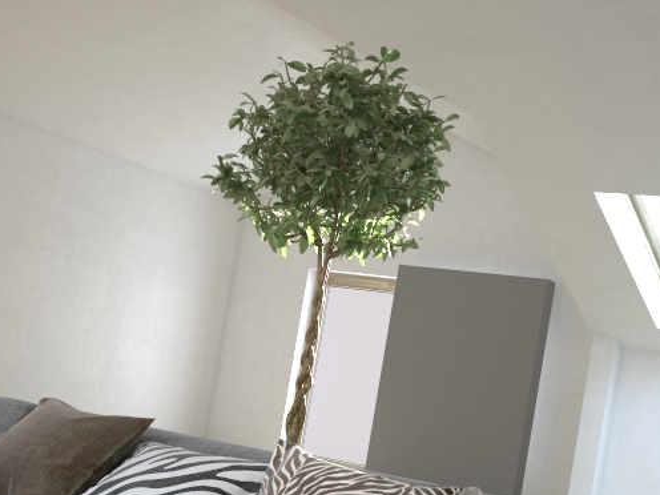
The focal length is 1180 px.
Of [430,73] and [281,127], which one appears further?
[430,73]

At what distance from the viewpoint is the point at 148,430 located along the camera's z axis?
3.67m

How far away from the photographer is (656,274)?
29.5ft

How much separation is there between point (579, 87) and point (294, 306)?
6.20 metres

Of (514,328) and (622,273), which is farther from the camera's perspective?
(514,328)

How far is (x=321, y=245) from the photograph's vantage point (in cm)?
398

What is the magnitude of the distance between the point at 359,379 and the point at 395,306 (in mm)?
1103

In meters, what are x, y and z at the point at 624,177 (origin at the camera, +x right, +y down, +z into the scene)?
(1.89, -0.45, 7.51)

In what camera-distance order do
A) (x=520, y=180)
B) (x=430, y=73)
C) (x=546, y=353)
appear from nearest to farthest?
(x=430, y=73) < (x=520, y=180) < (x=546, y=353)

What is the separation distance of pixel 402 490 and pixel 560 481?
8202 millimetres

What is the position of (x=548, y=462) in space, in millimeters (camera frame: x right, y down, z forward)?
(2021, 1983, 10686)

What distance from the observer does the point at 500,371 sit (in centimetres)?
1079

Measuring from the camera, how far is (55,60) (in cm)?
980

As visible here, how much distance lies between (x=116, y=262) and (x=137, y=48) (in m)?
2.64

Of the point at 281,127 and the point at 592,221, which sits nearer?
the point at 281,127

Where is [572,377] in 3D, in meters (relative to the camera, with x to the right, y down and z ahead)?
(2.24, 1.19, 10.73)

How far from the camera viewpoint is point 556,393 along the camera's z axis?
10784 millimetres

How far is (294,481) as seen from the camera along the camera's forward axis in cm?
288

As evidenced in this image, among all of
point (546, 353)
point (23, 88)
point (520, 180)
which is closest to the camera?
point (520, 180)

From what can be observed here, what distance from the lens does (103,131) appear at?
11082 millimetres

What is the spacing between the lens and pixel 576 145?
24.3 feet

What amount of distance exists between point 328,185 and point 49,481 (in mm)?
1191

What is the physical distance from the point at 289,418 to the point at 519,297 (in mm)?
7207
